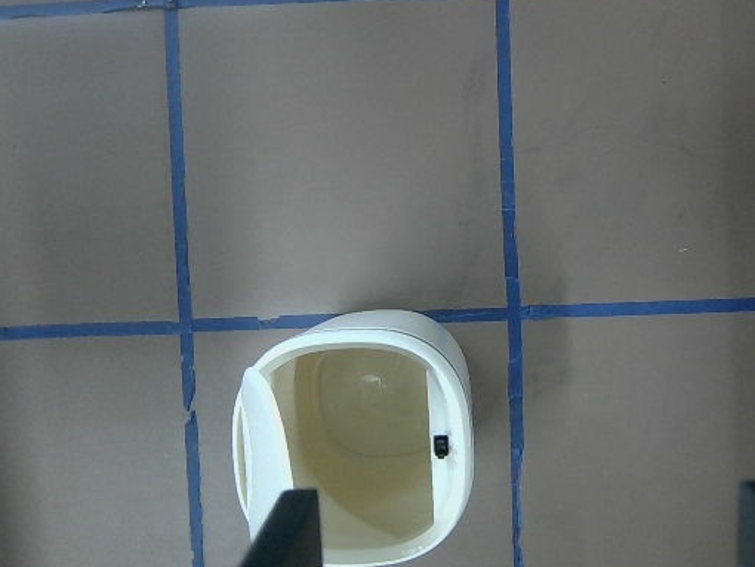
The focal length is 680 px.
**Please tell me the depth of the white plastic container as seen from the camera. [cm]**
49.5

